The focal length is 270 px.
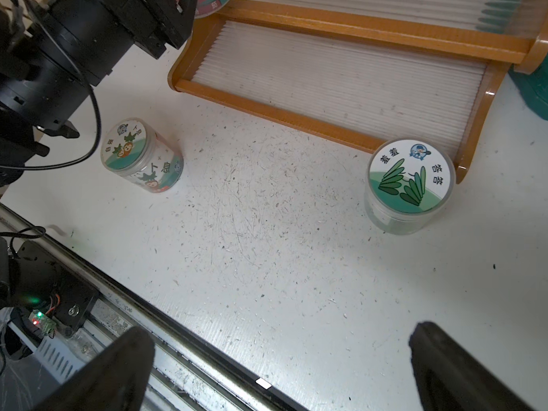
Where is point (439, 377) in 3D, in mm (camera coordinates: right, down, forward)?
(49, 47, 81)

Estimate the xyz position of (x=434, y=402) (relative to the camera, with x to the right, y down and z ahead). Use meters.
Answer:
(0.049, 0.056, 0.085)

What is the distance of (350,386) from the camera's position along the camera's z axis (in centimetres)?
30.9

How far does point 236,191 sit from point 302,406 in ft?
0.89

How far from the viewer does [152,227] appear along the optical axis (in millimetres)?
440

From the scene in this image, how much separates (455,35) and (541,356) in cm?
30.5

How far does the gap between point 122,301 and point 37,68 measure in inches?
12.48

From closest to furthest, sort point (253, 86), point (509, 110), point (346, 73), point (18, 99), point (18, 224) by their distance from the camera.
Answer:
point (18, 99)
point (509, 110)
point (346, 73)
point (253, 86)
point (18, 224)

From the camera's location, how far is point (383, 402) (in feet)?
0.97

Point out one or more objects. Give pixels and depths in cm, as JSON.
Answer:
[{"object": "carrot-printed lid", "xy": [137, 152], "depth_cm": 37.9}]

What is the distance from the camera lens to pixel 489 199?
12.72 inches

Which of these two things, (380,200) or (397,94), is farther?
(397,94)

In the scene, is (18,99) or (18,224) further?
(18,224)

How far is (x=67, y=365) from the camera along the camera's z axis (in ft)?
1.32

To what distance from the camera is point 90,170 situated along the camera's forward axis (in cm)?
51.5

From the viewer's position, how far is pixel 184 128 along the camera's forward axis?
0.48m

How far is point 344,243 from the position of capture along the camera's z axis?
1.159ft

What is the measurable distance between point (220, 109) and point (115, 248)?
284 millimetres
